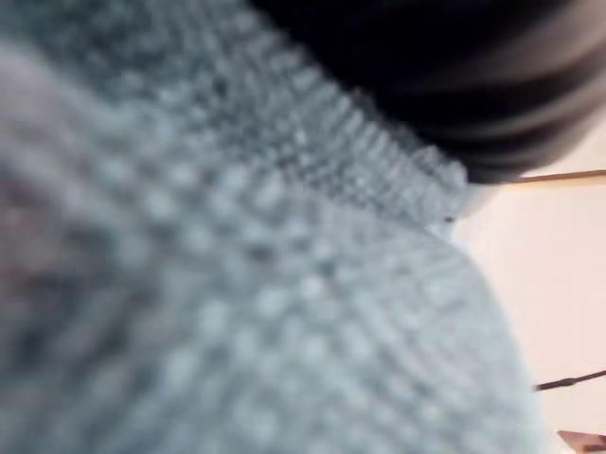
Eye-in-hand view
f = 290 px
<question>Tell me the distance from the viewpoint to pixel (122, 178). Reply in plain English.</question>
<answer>Looking through the camera, pixel (122, 178) is about 0.041 meters away.</answer>
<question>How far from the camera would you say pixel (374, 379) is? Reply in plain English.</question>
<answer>Pixel (374, 379) lies at roughly 0.046 meters from the camera.</answer>
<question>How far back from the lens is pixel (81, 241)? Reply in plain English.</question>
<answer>Pixel (81, 241) sits 0.039 meters from the camera.</answer>
